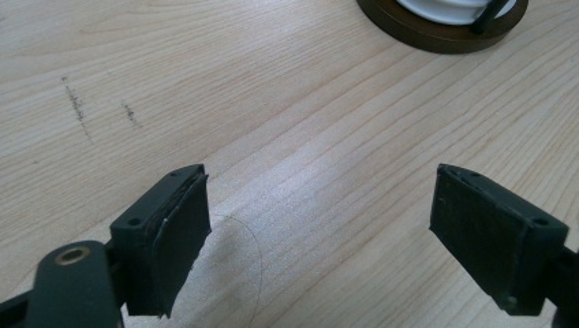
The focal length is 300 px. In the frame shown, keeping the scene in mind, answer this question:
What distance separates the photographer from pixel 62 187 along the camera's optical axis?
12.8 centimetres

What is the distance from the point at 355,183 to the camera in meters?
0.138

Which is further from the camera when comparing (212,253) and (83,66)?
(83,66)

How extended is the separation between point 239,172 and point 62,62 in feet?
0.370

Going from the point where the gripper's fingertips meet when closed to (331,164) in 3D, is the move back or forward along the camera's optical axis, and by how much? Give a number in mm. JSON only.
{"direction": "forward", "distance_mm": 27}

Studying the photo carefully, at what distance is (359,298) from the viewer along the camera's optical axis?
0.119 meters

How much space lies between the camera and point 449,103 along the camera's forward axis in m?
0.159

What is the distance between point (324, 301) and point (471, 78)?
144 millimetres

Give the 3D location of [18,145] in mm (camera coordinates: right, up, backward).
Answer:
(-124, 9, -134)

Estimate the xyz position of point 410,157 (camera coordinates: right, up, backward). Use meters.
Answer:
(0.059, 0.003, -0.145)

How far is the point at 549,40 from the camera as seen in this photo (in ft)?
0.594

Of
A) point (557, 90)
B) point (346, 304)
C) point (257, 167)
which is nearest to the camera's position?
point (346, 304)

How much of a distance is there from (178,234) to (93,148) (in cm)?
9.1

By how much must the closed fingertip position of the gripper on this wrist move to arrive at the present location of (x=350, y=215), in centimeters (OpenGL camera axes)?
(1.7, -1.5, -1.8)

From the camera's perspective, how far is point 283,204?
0.433ft

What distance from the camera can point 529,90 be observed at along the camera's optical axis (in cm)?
16.5

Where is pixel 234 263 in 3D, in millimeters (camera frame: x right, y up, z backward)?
(-23, -40, -121)

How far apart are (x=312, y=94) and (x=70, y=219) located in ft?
0.406

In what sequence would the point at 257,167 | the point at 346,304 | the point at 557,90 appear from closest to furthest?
the point at 346,304
the point at 257,167
the point at 557,90

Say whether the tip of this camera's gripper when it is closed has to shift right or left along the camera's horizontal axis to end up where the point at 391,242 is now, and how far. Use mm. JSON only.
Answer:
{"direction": "right", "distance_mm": 34}

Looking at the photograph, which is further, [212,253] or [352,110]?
[352,110]

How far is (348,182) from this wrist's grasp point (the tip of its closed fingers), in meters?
0.030

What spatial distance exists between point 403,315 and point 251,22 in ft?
0.546

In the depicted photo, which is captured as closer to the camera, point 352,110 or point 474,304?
point 474,304

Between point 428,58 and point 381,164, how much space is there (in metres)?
0.076

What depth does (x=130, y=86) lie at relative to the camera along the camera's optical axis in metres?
0.150

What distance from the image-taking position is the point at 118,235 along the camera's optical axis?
0.063 m
